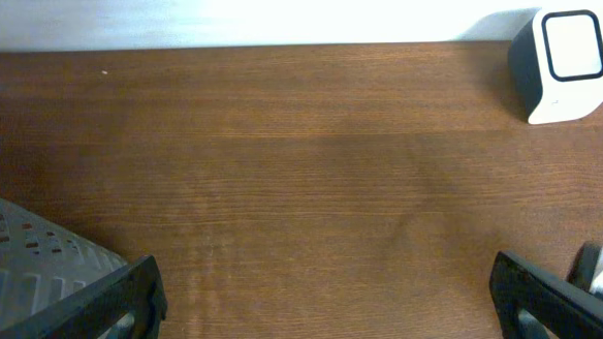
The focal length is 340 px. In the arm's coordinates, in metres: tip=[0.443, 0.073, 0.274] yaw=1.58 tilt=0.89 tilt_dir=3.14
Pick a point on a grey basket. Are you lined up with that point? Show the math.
Grey basket: at (51, 262)
Going straight down, the gripper lands at: (324, 299)
Gap right in the picture: about -0.180 m
Gap up in the picture: about 0.017 m
Picture right, in the arm's axes = (cos(yaw), sin(yaw)) = (cos(1.58), sin(1.58)) = (-0.009, 1.000)
Picture up, in the arm's axes = (-sin(yaw), cos(yaw)) = (-1.000, -0.009)
Move = gap right * picture right + gap up * picture up = -0.180 * (-0.009, 1.000) + 0.017 * (-1.000, -0.009) = (-0.015, -0.180) m
Goal = tip + move = (0.443, 0.073) + (-0.015, -0.180) = (0.428, -0.107) m
Distance to move = sqrt((-0.015)^2 + (-0.180)^2) = 0.181 m
Lined up (within 0.02 m)? 0.181 >= 0.02, so no
